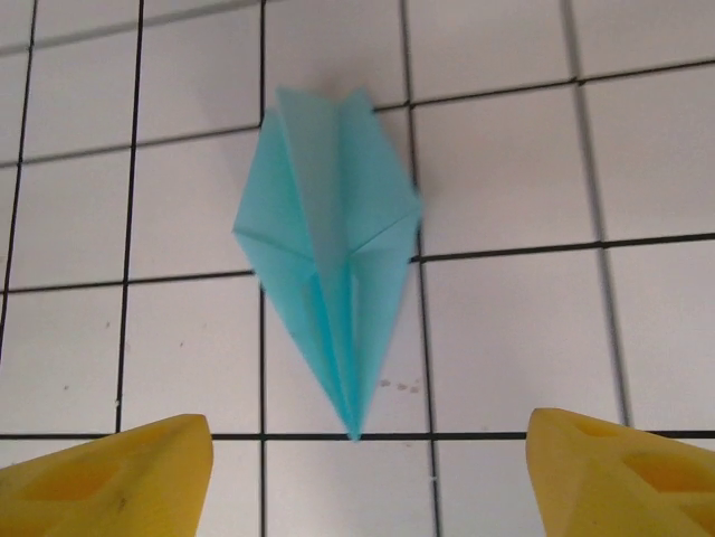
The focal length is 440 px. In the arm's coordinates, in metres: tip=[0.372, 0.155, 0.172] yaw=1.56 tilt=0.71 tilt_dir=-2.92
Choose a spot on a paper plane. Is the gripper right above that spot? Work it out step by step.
Paper plane: pixel (331, 257)
Going straight down, the gripper lands at: (422, 396)
Error right in the image ≈ -0.044 m
Error up in the image ≈ 0.077 m
Image right, in the arm's axes = (cos(yaw), sin(yaw)) = (cos(1.56), sin(1.56)) = (0.011, 1.000)
Image up, in the arm's axes = (-sin(yaw), cos(yaw)) = (-1.000, 0.011)
Move = error right · image right + error up · image up = -0.044 · (0.011, 1.000) + 0.077 · (-1.000, 0.011) = (-0.077, -0.043) m
New position = tip + move = (0.372, 0.155) + (-0.077, -0.043) = (0.295, 0.112) m
Length of the move = √((-0.077)² + (-0.043)²) = 0.088 m
Lined up (within 0.02 m)? 0.088 ≥ 0.02, so no
